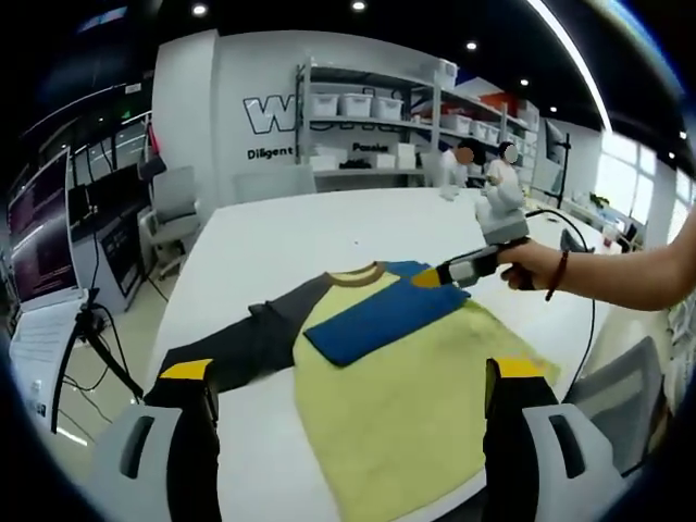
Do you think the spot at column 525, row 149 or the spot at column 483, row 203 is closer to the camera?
the spot at column 483, row 203
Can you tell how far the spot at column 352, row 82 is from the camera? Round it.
85 inches
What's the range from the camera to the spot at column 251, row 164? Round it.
90 inches
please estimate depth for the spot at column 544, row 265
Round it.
8 inches
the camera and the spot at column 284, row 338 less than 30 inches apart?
yes
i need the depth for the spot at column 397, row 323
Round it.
14 inches
